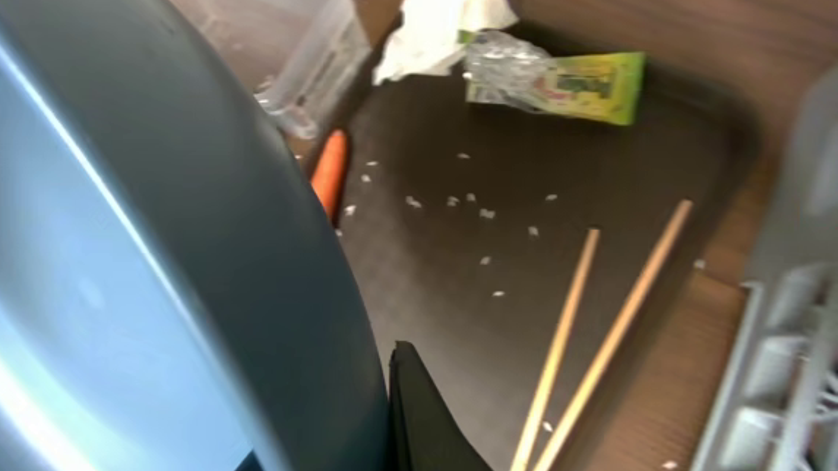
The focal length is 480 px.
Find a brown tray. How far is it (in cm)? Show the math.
Pixel: (619, 173)
Endpoints: (352, 135), (667, 312)
Span in the image = √((667 - 352)² + (312 - 135)²) = 361 px
Actual span ≈ 27.8 cm
Distance = focal length · actual span / span in the image = 480 · 27.8 / 361 = 37.0 cm
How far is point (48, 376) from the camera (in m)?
0.149
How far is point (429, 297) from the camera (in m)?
0.371
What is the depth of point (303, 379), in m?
0.061
